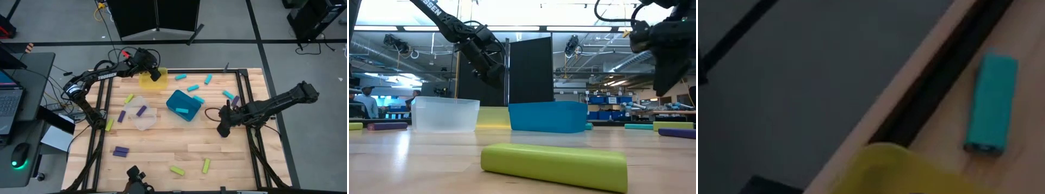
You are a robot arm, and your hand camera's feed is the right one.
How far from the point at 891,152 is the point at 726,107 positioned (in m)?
1.260

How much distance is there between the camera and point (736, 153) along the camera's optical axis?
122.8 cm

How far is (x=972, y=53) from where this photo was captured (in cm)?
31.7

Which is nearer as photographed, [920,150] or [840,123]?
[920,150]

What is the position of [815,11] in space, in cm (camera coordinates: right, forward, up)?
(-23.0, 159.0, 34.4)

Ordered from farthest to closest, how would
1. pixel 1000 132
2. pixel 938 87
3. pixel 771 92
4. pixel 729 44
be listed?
pixel 729 44, pixel 771 92, pixel 938 87, pixel 1000 132

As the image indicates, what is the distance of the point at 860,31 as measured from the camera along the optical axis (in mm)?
1504

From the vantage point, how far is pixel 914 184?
212mm

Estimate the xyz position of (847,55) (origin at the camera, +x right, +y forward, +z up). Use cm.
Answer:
(-9.1, 144.1, 15.0)

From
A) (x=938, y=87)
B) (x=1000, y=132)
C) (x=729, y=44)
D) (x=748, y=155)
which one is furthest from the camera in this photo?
(x=729, y=44)

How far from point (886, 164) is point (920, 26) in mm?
1327

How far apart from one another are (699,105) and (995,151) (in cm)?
130.6

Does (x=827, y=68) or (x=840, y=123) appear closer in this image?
(x=840, y=123)

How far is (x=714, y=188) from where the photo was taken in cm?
116.0

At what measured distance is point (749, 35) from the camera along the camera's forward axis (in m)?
1.545

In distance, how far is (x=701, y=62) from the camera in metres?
1.485

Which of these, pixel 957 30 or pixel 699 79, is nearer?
pixel 957 30

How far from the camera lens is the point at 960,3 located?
340mm

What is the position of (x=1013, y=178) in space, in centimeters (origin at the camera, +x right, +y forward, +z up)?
(9.0, 26.2, -5.3)

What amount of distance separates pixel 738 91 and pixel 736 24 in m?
0.356

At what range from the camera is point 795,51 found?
1.472m

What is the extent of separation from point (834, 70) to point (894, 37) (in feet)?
0.830

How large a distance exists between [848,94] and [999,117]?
3.530ft
